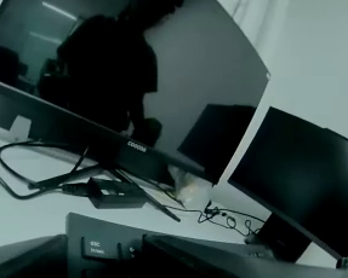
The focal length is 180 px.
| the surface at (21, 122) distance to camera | 28 cm |
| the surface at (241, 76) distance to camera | 48 cm |
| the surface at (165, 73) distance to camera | 34 cm |
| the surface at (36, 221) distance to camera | 15 cm |
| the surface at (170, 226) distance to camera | 36 cm |
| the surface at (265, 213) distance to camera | 86 cm |
